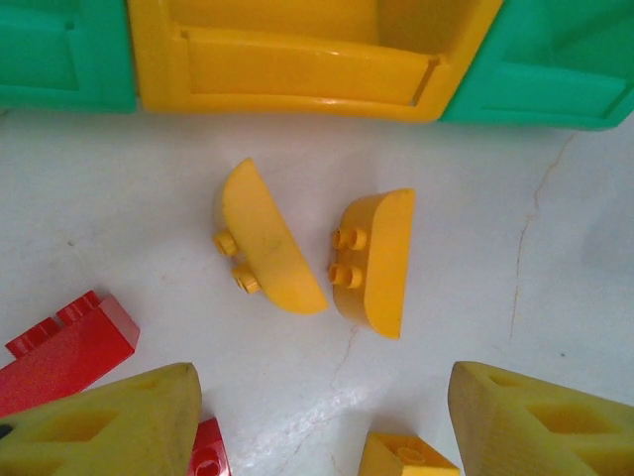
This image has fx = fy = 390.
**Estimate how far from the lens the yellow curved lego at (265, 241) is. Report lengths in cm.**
I'd say 14 cm.

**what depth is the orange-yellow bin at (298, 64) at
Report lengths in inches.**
Its depth is about 5 in.

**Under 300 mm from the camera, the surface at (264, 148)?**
yep

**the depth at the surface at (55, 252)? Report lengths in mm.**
Close to 144 mm.

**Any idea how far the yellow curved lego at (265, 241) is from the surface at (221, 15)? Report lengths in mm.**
Just about 99 mm.

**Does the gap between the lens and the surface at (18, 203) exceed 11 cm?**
yep

